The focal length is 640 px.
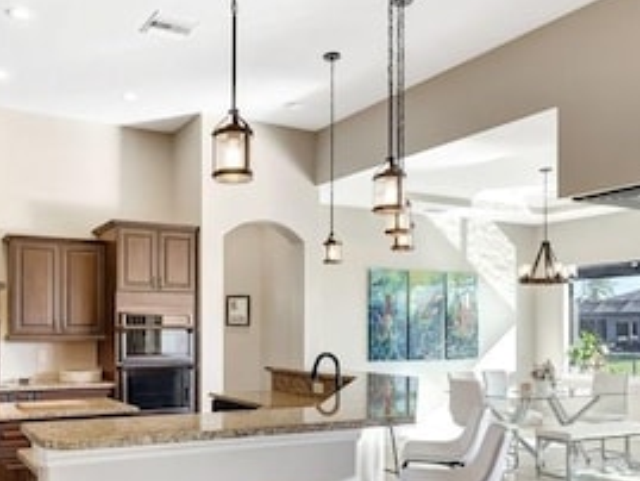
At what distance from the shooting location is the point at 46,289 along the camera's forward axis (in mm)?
5589

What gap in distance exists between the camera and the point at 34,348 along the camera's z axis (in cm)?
579

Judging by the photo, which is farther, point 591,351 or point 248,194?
point 591,351

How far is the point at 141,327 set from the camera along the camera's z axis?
5687 mm

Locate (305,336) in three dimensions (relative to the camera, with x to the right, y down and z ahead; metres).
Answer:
(-0.20, 1.07, 7.05)

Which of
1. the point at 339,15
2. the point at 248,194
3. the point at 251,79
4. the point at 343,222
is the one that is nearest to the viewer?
the point at 339,15

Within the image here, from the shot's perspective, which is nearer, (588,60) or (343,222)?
(588,60)

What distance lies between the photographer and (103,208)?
6.38 metres

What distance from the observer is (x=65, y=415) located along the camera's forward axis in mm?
3616

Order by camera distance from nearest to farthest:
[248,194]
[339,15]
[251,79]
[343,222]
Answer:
[339,15], [251,79], [248,194], [343,222]

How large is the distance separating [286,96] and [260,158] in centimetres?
91

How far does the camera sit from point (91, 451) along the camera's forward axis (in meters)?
1.92

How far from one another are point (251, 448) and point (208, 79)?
398 cm

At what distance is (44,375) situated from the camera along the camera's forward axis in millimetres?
5753

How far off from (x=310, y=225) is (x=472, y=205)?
8.71 ft

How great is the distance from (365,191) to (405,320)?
6.87 feet

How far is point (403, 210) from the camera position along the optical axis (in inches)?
153

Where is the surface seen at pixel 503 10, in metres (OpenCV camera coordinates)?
(1.13, -1.46, 4.77)

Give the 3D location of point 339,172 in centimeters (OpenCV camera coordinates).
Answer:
(13, -66, 693)

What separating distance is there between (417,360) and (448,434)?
1018mm

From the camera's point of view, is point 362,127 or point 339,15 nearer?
point 339,15

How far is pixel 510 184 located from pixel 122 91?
445 cm

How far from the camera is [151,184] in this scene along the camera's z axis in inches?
265
